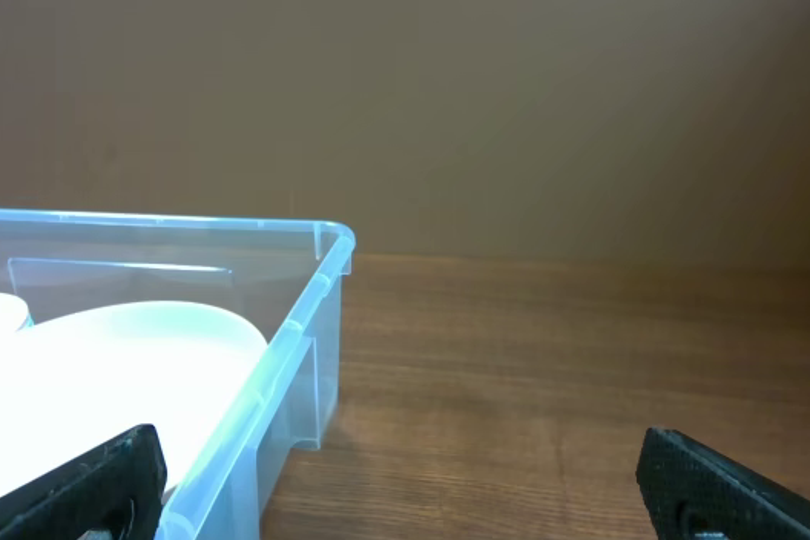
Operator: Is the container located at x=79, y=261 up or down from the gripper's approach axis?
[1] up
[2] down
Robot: 2
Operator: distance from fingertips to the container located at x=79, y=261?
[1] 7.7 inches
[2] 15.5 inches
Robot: 2
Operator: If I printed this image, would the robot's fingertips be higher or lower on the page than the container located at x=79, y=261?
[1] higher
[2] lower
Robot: 2
